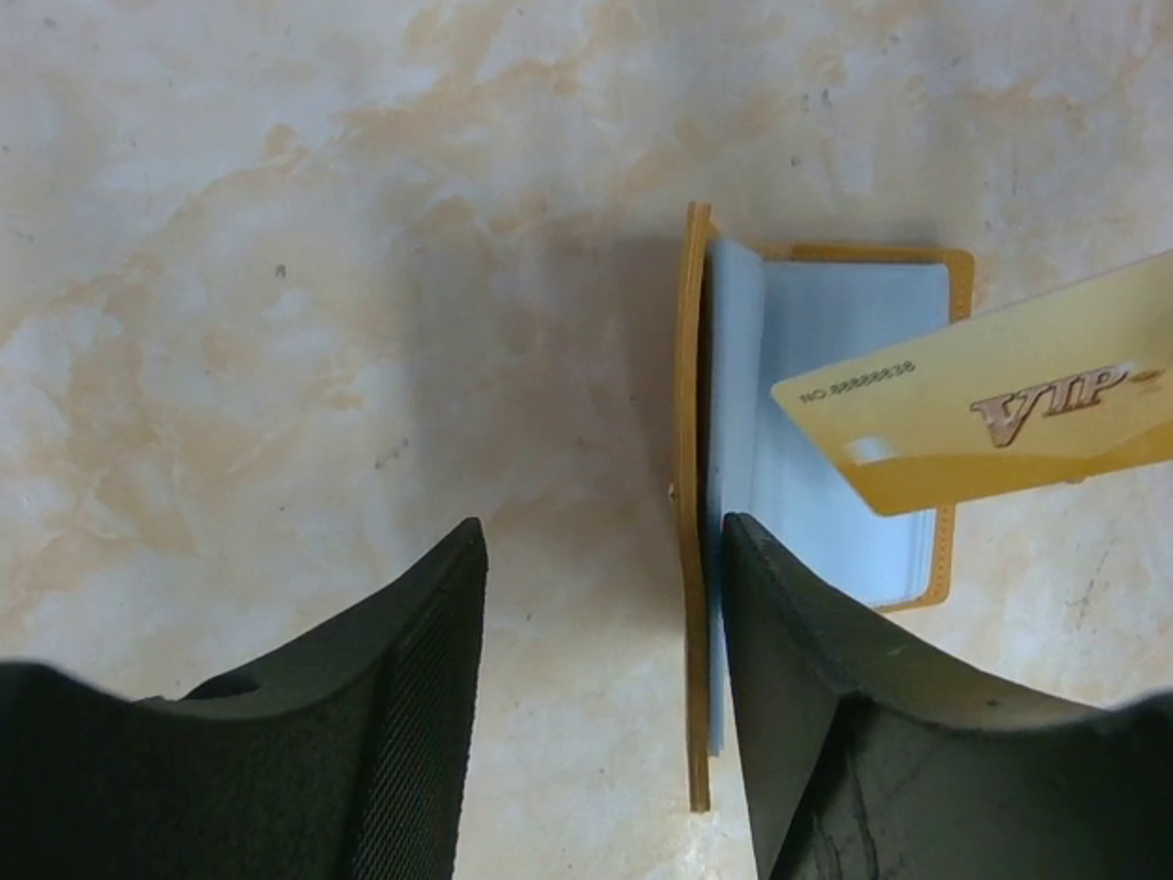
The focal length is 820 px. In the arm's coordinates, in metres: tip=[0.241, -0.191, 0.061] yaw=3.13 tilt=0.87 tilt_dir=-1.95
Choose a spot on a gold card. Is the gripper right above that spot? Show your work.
Gold card: at (1051, 392)
Where the gripper would land: (531, 496)
Gap right in the picture ≈ 0.079 m
Gap up in the picture ≈ 0.027 m
Picture right, in the arm's axes = (cos(yaw), sin(yaw)) = (cos(3.13), sin(3.13)) = (-1.000, 0.012)
Picture up, in the arm's axes = (-sin(yaw), cos(yaw)) = (-0.012, -1.000)
Move = gap right * picture right + gap up * picture up = 0.079 * (-1.000, 0.012) + 0.027 * (-0.012, -1.000) = (-0.079, -0.026) m
Goal = tip + move = (0.241, -0.191) + (-0.079, -0.026) = (0.162, -0.217) m
Length of the move = sqrt((-0.079)^2 + (-0.026)^2) = 0.083 m
Lined up (within 0.02 m)? 0.083 >= 0.02, so no
